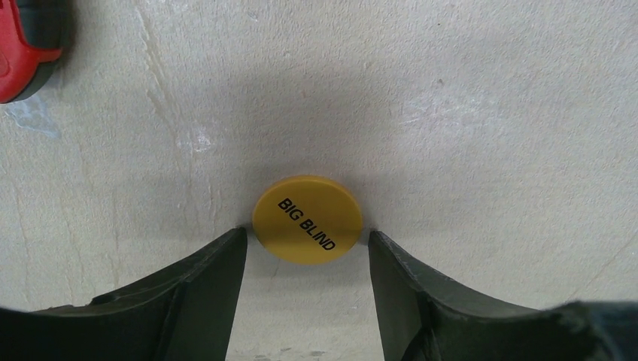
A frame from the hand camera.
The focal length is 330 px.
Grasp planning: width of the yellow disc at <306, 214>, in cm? 4.8
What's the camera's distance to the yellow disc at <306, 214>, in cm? 14.1
